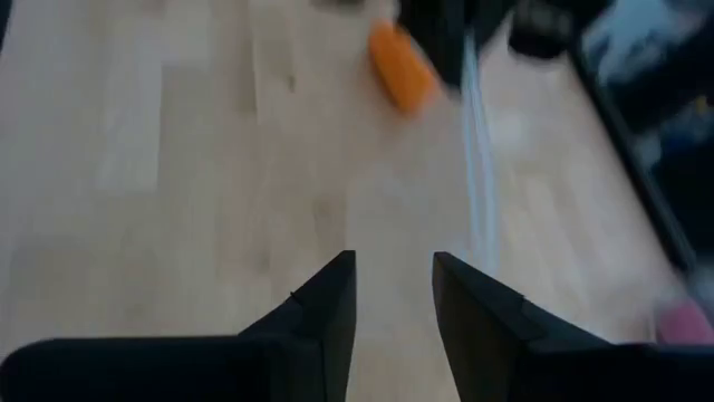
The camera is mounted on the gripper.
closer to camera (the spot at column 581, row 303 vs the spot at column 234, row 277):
the spot at column 234, row 277
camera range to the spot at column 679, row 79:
224.2 cm
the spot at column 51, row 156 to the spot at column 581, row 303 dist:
52.0 cm
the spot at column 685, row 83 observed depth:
221.4 cm
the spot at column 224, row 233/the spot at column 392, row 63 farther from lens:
the spot at column 392, row 63
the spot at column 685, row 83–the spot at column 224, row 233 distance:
295.9 cm
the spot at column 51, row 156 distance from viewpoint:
27.8 cm
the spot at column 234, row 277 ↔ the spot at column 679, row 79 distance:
298.8 cm
